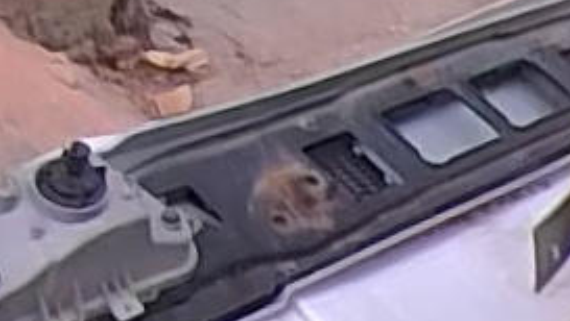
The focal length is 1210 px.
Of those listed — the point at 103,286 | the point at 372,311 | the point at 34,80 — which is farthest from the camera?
the point at 34,80

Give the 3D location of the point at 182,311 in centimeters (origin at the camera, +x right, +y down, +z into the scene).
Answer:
(-10.6, 15.7, 125.0)

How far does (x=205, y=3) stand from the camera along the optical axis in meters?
2.14

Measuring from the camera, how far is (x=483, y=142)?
1.66m

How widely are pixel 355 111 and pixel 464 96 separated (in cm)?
19.9

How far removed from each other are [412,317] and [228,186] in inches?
10.77

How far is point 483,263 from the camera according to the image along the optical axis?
4.996 feet

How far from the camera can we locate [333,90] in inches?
64.52

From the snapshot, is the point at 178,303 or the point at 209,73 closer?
the point at 178,303

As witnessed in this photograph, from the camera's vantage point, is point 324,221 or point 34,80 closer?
point 324,221

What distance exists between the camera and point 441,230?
1.54 meters

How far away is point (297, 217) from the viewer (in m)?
1.43

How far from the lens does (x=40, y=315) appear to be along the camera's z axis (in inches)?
43.74

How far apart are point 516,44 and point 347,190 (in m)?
0.51

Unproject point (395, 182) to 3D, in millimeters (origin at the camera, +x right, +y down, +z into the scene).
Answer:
(140, 28, 1528)

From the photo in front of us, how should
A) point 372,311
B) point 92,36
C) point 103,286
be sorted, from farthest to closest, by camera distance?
point 92,36, point 372,311, point 103,286

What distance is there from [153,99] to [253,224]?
549 millimetres

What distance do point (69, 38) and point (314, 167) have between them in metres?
0.54

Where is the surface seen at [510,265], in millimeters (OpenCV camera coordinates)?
(285, 133, 1528)

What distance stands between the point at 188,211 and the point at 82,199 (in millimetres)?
225

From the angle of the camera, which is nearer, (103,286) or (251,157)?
(103,286)

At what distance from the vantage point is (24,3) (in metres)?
1.77

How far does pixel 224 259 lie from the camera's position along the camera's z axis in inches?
52.29
